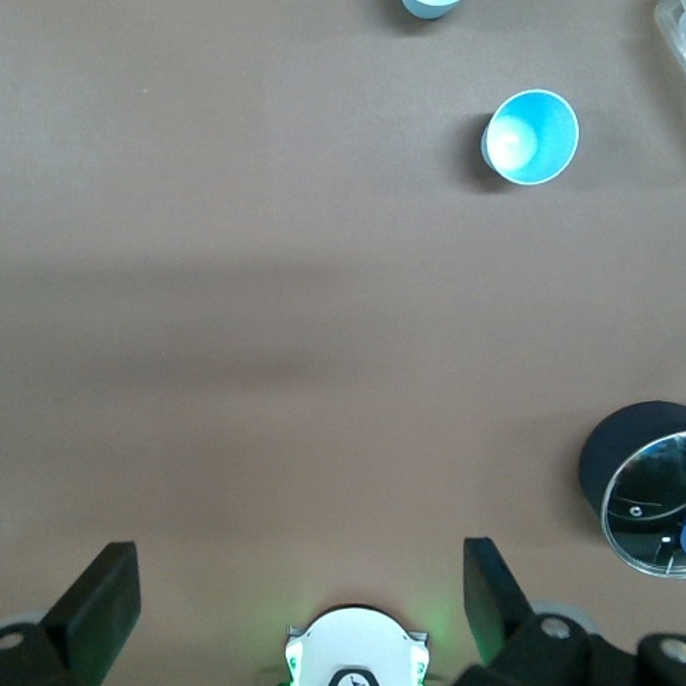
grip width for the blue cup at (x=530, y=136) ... 85 mm
